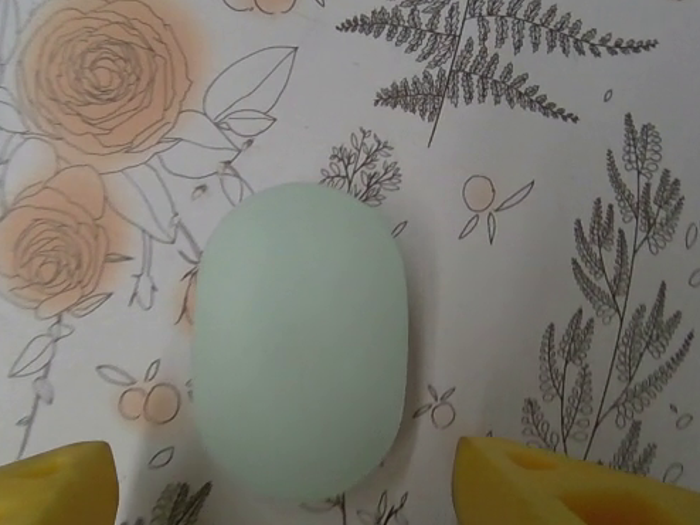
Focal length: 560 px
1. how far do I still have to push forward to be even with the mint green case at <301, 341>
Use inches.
About 1.2 inches.
